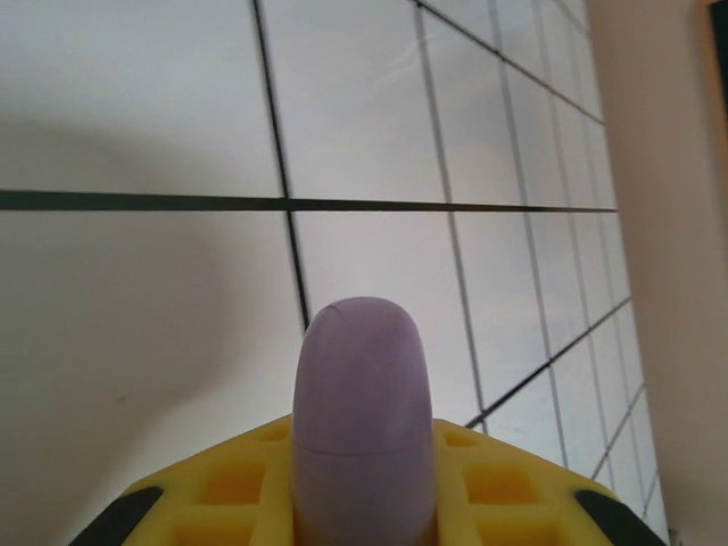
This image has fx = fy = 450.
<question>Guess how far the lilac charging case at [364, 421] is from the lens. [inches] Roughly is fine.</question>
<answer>2 inches</answer>
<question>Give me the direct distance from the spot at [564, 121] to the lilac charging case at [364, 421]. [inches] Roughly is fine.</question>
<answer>16 inches</answer>
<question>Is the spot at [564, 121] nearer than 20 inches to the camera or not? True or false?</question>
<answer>true</answer>
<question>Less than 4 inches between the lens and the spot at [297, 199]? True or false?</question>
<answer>false</answer>
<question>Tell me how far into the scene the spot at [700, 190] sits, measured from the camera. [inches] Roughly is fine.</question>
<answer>20 inches</answer>
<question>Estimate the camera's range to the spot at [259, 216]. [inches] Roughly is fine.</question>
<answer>5 inches</answer>
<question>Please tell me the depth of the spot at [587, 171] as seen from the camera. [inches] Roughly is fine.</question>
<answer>17 inches</answer>
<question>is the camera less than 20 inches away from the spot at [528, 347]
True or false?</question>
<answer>true</answer>
